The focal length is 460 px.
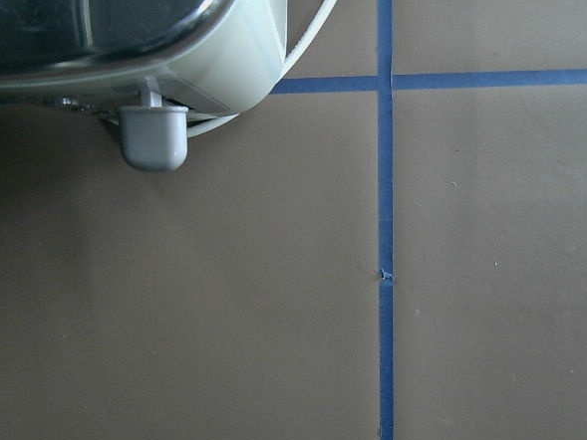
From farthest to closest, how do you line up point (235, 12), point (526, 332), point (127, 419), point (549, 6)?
1. point (127, 419)
2. point (526, 332)
3. point (549, 6)
4. point (235, 12)

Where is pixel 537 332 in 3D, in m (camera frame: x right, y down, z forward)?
(0.175, 0.081, 0.328)

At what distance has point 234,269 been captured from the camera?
0.334m

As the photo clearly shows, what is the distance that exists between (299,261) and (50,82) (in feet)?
0.693

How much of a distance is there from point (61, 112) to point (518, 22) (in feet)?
1.038

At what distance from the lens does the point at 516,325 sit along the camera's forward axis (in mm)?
328

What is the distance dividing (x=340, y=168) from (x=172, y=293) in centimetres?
15.0

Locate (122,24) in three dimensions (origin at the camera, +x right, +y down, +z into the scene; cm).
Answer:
(-5.1, -5.9, 14.0)

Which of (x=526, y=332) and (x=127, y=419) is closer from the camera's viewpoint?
(x=526, y=332)

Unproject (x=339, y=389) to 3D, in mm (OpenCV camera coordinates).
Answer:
(34, 125, 340)

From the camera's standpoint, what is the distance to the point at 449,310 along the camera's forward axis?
32.9 cm

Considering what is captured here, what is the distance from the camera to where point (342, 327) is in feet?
1.098

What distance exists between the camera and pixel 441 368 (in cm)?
33.4

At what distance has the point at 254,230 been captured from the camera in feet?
1.082

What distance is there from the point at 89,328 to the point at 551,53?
1.236 ft

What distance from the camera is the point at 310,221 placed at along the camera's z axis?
0.327 meters

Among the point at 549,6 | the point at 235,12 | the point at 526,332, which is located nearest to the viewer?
the point at 235,12

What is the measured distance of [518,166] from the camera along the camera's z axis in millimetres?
315

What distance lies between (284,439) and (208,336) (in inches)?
3.81

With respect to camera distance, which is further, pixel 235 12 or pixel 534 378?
pixel 534 378

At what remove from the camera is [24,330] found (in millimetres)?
347

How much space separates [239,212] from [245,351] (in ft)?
0.338

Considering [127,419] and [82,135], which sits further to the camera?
[127,419]
